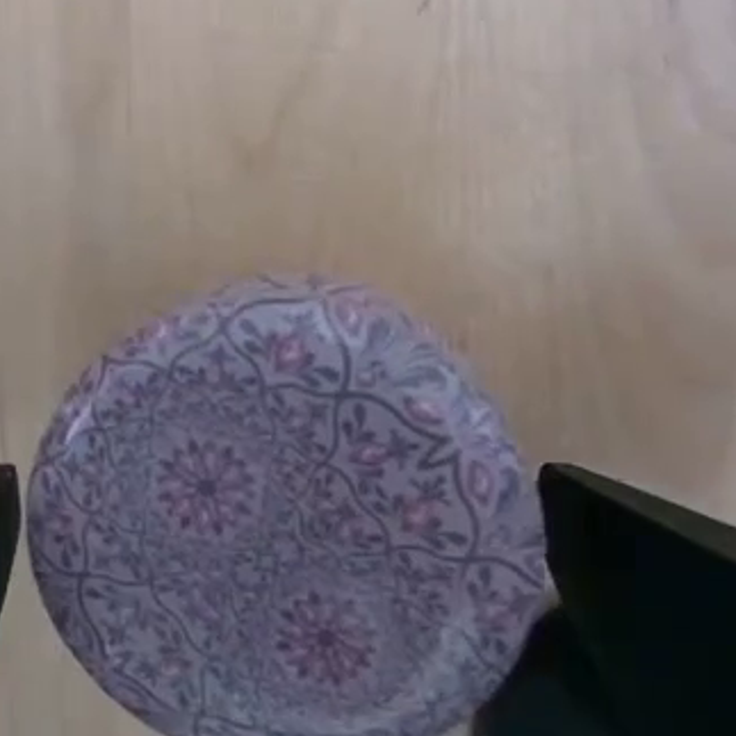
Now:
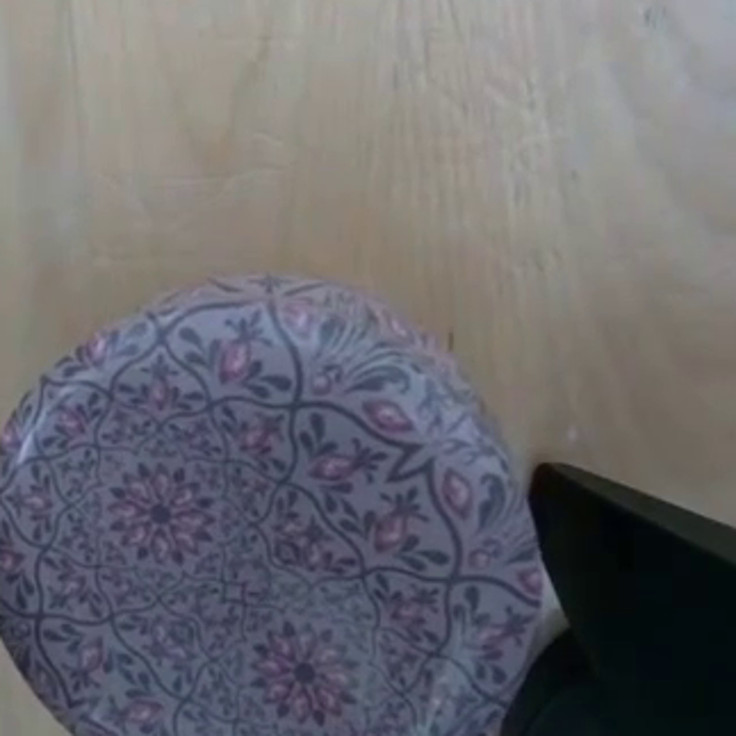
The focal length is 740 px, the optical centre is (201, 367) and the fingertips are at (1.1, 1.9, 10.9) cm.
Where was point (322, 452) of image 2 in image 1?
[361, 439]
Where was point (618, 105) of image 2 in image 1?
[632, 139]
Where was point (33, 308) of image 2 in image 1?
[69, 289]
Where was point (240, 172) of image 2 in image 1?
[280, 172]
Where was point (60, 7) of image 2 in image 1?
[118, 4]
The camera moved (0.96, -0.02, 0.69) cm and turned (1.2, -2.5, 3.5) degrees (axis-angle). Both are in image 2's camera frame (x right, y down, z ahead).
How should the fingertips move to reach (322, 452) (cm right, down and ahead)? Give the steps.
Same point in image 1: (361, 439)
Lens distortion: small
With the camera's turn undone = (361, 439) rotated by (-1.2, 2.5, -3.5) degrees = (400, 444)
Parallax in x = 400 - 322 = 78 px
Pixels from centre = 400 - 201 = 199 px
Depth = (focal length × move right - pixels from centre × move ahead) / parallax = (740 × 0.96 - 199 × 0.69) / 78 = (710.4 - 137.31) / 78 = 573.09 / 78 = 7.3 cm
Right of the camera = (x - centre x) × depth / focal length = (322 - 201) × 7.3 / 740 = 1.2 cm
Down from the camera = (y - centre y) × depth / focal length = (452 - 367) × 7.3 / 740 = 0.8 cm
From the fingertips = (right, down, depth) - fingertips = (1.2, 0.8, 7.3) - (1.1, 1.9, 10.9) = (0.1, -1.1, -3.6) cm
Is that point where the fingertips would close? no
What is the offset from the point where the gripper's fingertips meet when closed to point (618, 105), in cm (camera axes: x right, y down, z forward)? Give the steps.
Same point in image 1: (632, 139)
Lens distortion: small
With the camera's turn undone = (632, 139) rotated by (-1.2, 2.5, -3.5) degrees = (659, 123)
Parallax in x = 659 - 618 = 41 px
Pixels from centre = 659 - 201 = 458 px
Depth = (focal length × move right - pixels from centre × move ahead) / parallax = (740 × 0.96 - 458 × 0.69) / 41 = (710.4 - 316.02) / 41 = 394.38 / 41 = 9.6 cm
Right of the camera = (x - centre x) × depth / focal length = (618 - 201) × 9.6 / 740 = 5.4 cm
Down from the camera = (y - centre y) × depth / focal length = (105 - 367) × 9.6 / 740 = -3.4 cm
From the fingertips = (right, down, depth) - fingertips = (5.4, -3.4, 9.6) - (1.1, 1.9, 10.9) = (4.3, -5.3, -1.3) cm
Is that point where the fingertips would close? no
